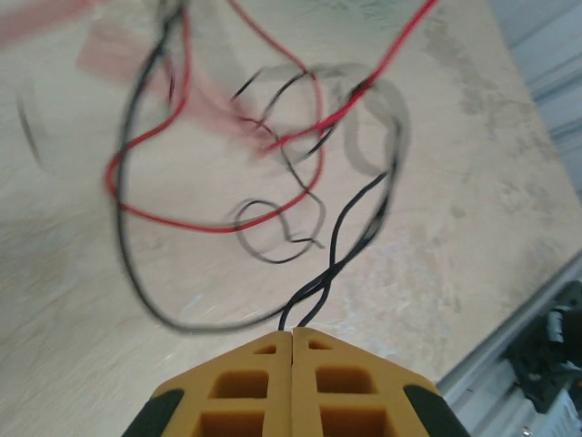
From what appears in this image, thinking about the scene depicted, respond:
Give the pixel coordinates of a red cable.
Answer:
(186, 224)

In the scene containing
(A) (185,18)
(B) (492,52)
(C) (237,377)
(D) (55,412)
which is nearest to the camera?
(C) (237,377)

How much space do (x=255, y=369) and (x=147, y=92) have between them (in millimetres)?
222

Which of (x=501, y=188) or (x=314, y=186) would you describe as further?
(x=501, y=188)

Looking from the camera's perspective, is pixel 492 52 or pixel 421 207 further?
pixel 492 52

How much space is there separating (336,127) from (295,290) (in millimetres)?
155

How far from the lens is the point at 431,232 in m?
0.35

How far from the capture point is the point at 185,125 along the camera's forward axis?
0.809 ft

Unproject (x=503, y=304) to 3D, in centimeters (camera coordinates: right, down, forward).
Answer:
(23.1, 9.4, 37.6)

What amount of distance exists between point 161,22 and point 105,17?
0.04 m

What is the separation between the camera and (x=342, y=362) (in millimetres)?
72

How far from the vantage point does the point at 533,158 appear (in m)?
0.51

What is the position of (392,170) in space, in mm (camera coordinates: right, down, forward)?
(102, -44, 344)

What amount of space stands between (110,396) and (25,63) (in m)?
0.20

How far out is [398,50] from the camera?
0.41 m

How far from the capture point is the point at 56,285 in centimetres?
18.4

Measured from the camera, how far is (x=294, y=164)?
0.937 feet

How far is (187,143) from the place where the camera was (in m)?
0.24
